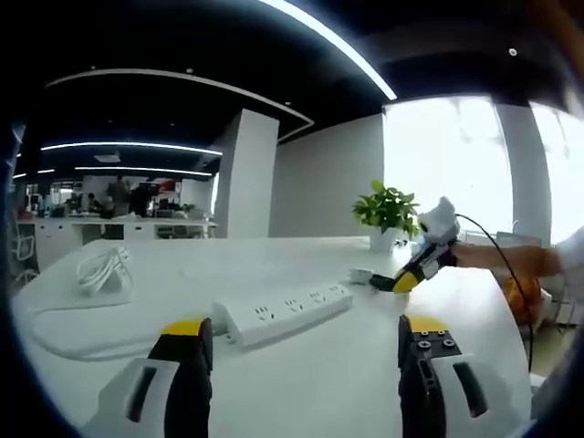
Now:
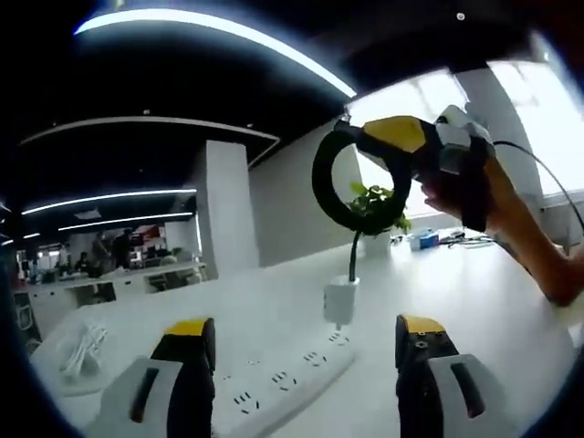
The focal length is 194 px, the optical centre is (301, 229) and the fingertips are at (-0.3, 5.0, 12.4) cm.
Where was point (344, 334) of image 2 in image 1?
[341, 288]
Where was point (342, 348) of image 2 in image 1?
[339, 296]
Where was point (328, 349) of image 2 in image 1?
[327, 294]
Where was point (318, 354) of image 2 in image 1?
[320, 295]
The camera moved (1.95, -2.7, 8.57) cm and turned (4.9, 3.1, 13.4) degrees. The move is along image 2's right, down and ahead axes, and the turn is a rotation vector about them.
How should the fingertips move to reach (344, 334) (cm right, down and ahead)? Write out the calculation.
Same point in image 1: (341, 288)
Lens distortion: too large to triangulate
Depth ≈ 22.1 cm
Right of the camera ≈ 5.6 cm
Down from the camera ≈ 13.6 cm
Offset = (right, down, depth) - fingertips = (5.6, 13.6, 22.1) - (-0.3, 5.0, 12.4) = (5.9, 8.6, 9.7) cm
Would the fingertips close on that exact spot? no
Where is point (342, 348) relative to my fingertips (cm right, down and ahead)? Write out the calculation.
Same point in image 1: (339, 296)
Lens distortion: too large to triangulate
Depth ≈ 19.6 cm
Right of the camera ≈ 5.0 cm
Down from the camera ≈ 14.1 cm
Offset = (right, down, depth) - fingertips = (5.0, 14.1, 19.6) - (-0.3, 5.0, 12.4) = (5.3, 9.1, 7.2) cm
Would the fingertips close on that exact spot? no
